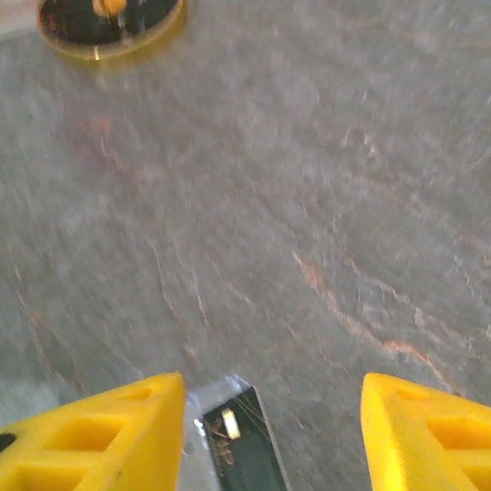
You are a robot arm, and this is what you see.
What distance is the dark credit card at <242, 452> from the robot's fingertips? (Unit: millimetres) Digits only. 94
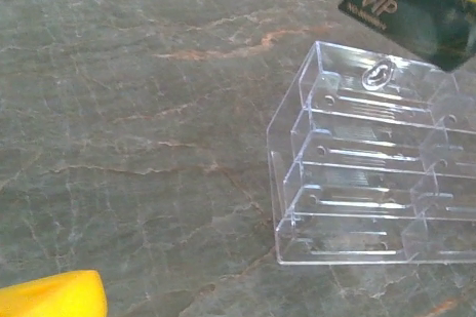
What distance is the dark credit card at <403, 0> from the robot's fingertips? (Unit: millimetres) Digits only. 151
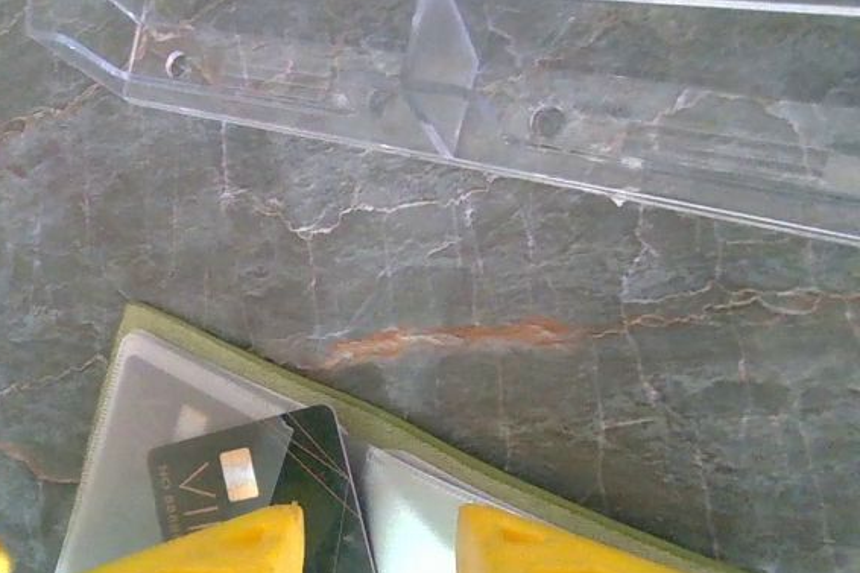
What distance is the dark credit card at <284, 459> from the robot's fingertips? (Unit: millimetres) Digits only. 40
